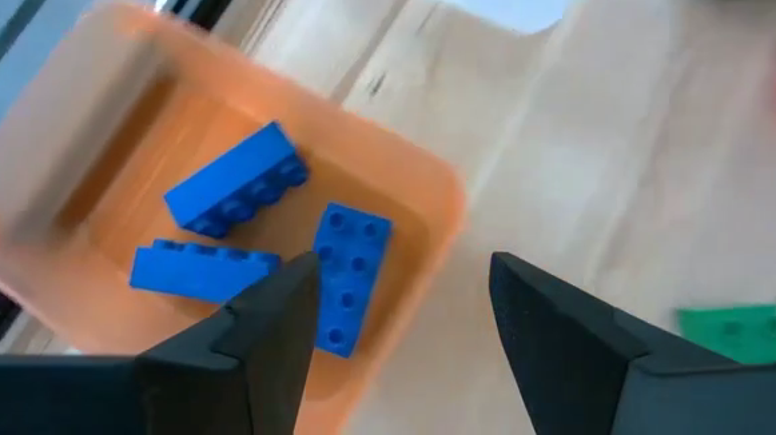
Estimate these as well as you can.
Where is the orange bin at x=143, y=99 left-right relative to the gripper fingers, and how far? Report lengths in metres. 0.137 metres to the left.
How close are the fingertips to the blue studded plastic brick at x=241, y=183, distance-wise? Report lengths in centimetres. Approx. 11.3 centimetres.
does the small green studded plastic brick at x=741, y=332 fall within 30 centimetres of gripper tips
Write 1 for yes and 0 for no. 1
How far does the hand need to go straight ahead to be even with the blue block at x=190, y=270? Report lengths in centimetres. Approx. 7.0 centimetres.
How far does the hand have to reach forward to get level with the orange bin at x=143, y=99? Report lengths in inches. Approx. 5.6 inches.
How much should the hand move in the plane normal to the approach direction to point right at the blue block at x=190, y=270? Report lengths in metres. 0.091 metres to the left, 0.039 metres down.
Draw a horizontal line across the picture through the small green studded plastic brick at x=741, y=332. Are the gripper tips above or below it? Above.
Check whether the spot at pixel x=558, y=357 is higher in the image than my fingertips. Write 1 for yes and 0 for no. 0.
